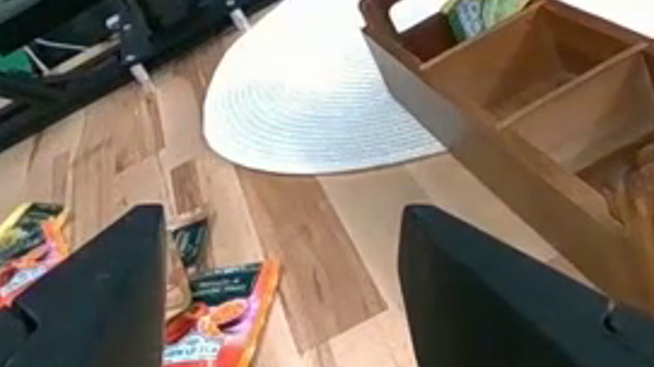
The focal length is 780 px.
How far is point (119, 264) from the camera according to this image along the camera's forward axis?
0.08 meters

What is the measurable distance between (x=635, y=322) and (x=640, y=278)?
0.744ft

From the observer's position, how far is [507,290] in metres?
0.08

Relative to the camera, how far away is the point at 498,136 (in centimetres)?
33.4

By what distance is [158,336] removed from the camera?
0.317ft

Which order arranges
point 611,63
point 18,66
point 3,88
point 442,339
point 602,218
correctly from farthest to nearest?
point 18,66 → point 3,88 → point 611,63 → point 602,218 → point 442,339

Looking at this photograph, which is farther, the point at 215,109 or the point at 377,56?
the point at 215,109

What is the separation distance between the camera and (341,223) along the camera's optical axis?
16.27 inches

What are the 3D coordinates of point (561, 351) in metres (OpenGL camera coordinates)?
(0.019, -0.014, -0.071)

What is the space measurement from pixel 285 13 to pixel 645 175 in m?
0.48

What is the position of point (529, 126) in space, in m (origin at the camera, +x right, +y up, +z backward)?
(0.080, 0.024, -0.329)

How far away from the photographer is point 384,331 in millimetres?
340

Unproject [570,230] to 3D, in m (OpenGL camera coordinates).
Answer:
(0.091, -0.017, -0.316)

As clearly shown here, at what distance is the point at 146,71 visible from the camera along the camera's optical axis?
0.72 metres

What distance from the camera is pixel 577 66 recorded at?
1.307 ft

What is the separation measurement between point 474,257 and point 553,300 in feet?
0.04

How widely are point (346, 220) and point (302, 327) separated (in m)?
0.07

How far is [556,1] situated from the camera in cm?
39.3

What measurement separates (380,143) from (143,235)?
0.37 metres

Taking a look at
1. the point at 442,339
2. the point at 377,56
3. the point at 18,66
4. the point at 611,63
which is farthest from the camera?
the point at 18,66

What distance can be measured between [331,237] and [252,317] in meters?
0.06

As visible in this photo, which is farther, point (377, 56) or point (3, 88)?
point (3, 88)

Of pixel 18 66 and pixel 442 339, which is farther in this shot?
pixel 18 66
